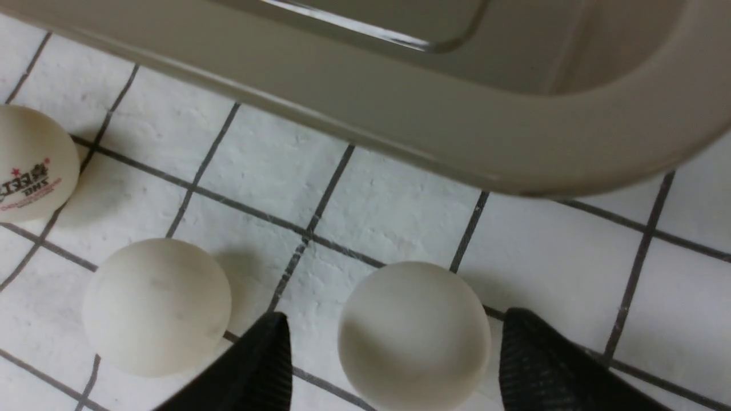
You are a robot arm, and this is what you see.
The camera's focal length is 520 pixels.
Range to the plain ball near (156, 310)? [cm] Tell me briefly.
From the lens, the plain ball near (156, 310) is about 13.8 centimetres away.
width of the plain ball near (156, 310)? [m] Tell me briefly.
Edge to edge, the plain ball near (156, 310) spans 0.039 metres.
